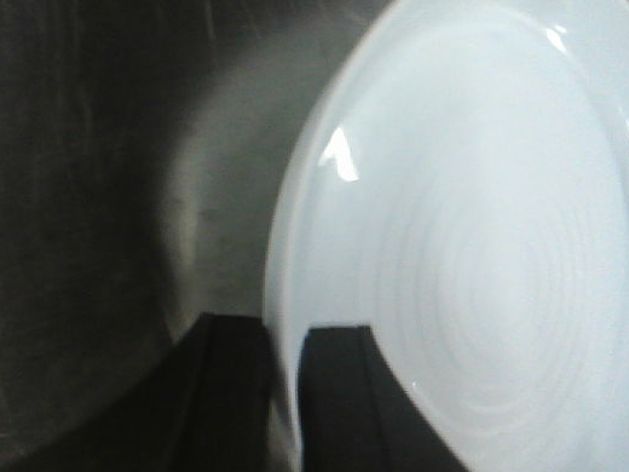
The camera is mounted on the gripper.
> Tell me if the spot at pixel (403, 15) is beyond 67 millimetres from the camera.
yes
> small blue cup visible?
no
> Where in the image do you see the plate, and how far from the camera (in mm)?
(489, 240), 196 millimetres
